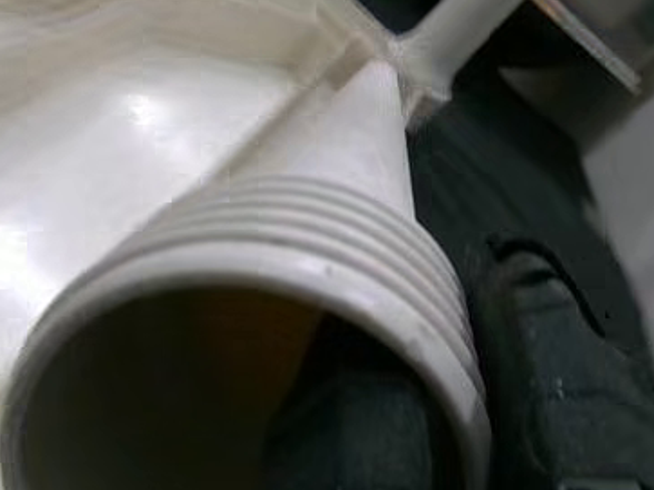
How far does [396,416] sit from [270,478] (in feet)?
0.037

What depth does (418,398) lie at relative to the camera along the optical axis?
2.47 inches

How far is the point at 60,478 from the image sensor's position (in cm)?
7.3

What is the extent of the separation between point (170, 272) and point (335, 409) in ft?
0.060

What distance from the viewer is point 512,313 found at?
7.1 cm

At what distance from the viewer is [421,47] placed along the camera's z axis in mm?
353

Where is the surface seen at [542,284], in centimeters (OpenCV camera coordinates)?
(2.2, 0.4, 7.3)

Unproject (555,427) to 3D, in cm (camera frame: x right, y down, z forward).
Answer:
(1.9, 1.5, 5.9)

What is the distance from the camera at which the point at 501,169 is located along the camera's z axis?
511mm

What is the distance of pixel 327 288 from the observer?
0.064 meters

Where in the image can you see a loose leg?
(270,331)

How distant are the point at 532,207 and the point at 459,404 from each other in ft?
1.525

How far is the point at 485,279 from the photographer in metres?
0.078

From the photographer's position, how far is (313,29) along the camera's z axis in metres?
0.316
